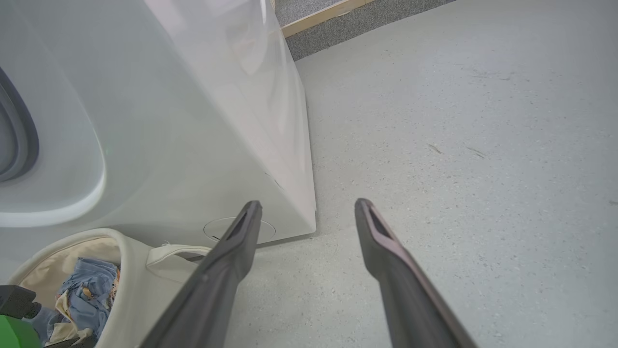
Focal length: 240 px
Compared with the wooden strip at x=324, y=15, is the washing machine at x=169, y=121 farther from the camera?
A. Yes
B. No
B.
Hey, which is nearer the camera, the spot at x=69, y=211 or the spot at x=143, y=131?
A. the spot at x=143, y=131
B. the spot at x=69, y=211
A.
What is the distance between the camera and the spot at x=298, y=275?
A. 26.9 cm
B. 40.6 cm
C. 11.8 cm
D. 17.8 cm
B.
